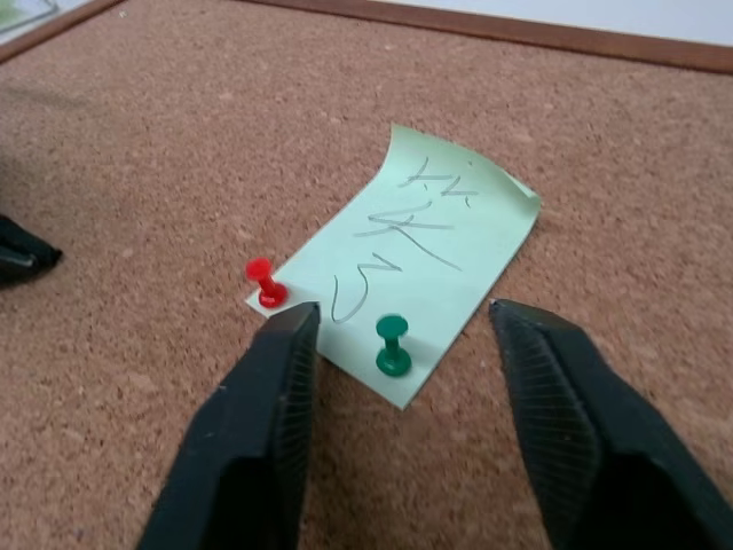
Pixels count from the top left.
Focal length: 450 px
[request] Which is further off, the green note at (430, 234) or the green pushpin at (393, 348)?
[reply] the green note
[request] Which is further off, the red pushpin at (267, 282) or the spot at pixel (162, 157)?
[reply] the spot at pixel (162, 157)
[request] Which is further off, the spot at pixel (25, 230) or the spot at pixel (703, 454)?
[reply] the spot at pixel (25, 230)
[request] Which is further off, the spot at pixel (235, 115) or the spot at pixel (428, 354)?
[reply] the spot at pixel (235, 115)
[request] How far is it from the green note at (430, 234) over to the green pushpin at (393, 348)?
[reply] 1.6 in
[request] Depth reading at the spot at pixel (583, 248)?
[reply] 4.7 in
